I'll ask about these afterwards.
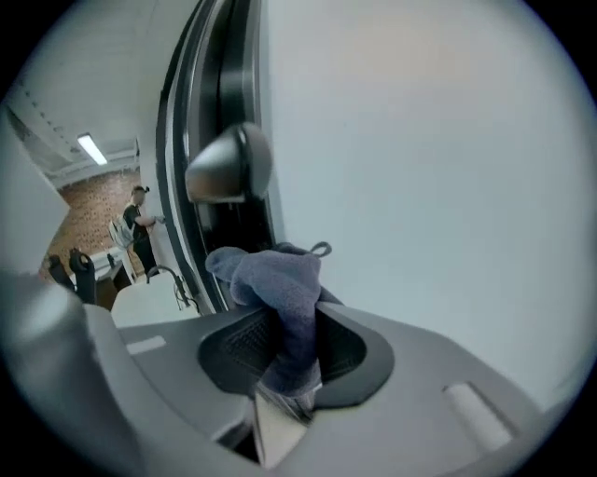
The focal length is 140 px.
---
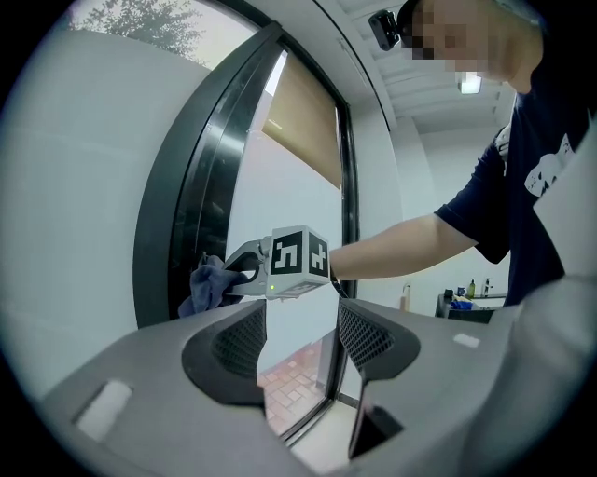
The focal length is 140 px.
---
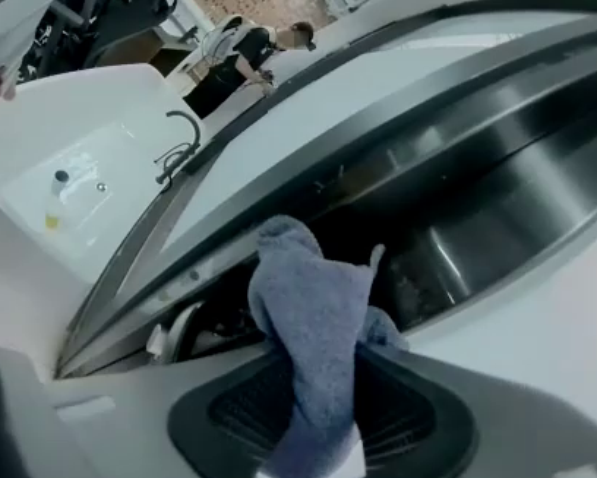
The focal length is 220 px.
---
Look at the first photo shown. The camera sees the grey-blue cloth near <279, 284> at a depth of 8.5cm.
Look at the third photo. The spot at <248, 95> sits 218.3cm from the camera.
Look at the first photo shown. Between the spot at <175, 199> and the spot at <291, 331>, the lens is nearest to the spot at <291, 331>.
